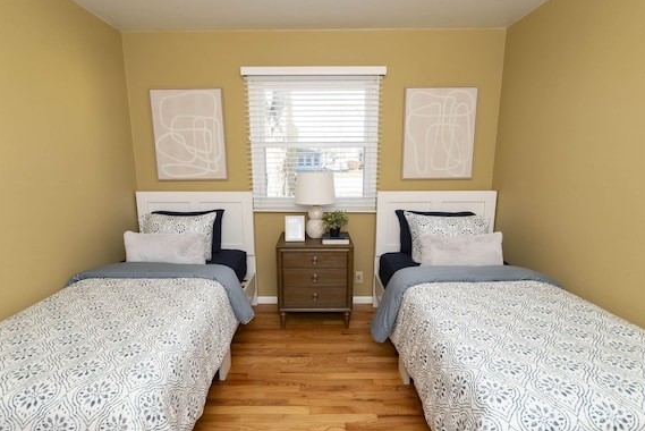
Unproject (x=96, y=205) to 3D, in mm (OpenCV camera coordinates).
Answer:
(-1669, -70, 2489)

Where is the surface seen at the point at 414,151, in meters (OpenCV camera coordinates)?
(0.80, -0.56, 2.95)

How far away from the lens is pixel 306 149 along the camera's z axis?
9.80 ft

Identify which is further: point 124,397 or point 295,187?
point 295,187

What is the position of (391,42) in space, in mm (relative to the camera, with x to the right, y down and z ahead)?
(568, -1421, 2800)

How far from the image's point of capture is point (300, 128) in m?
2.95

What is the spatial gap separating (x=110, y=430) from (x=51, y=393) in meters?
0.25

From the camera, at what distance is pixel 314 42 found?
280cm

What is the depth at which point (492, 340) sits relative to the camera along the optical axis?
1.42 metres

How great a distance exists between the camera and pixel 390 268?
261 centimetres

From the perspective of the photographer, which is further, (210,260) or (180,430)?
(210,260)

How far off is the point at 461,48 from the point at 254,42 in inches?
67.5

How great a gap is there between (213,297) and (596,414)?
177cm

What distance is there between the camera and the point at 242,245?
3.07 metres

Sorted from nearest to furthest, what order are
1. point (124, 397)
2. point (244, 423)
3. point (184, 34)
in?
point (124, 397) → point (244, 423) → point (184, 34)

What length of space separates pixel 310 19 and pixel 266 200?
1482 millimetres

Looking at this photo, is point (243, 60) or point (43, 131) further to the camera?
point (243, 60)

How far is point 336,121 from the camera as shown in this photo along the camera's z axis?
116 inches

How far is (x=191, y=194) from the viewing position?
3.00m

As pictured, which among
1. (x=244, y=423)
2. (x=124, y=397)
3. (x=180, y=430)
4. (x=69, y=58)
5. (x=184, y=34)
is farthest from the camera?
(x=184, y=34)

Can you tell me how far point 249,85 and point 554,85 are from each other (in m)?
2.25

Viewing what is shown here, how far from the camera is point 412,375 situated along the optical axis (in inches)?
70.2

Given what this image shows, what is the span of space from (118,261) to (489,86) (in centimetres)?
341
